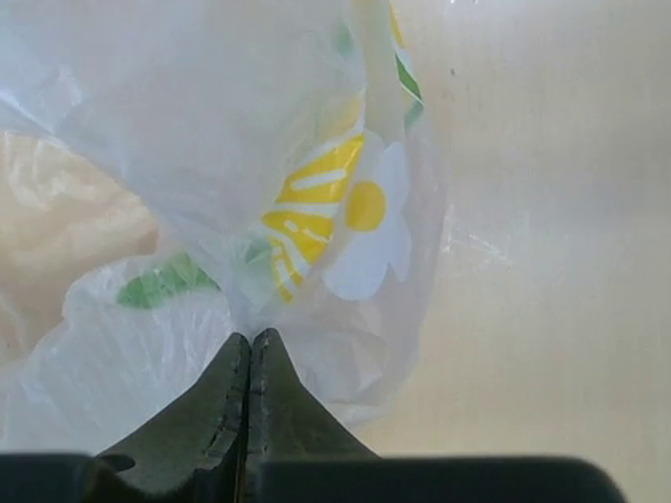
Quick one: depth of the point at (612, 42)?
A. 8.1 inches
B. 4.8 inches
A

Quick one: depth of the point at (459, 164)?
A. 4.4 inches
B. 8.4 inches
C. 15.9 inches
B

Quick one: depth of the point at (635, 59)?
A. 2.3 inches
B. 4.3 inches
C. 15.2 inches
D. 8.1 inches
D

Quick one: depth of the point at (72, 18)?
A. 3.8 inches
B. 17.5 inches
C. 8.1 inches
C

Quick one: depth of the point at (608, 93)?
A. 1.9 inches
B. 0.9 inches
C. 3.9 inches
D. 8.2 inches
D

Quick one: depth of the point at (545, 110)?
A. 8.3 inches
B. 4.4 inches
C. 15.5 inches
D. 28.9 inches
A

